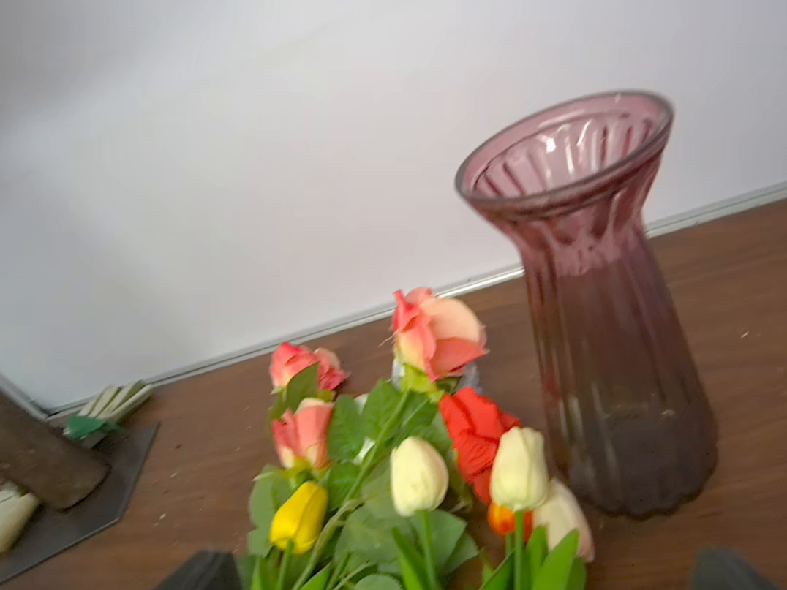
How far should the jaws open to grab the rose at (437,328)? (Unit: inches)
About 2.7 inches
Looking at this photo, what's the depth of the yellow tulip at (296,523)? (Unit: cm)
About 37.2 centimeters
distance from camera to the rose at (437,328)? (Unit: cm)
About 37.3 centimeters
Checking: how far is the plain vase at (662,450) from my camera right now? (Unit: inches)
About 10.7 inches
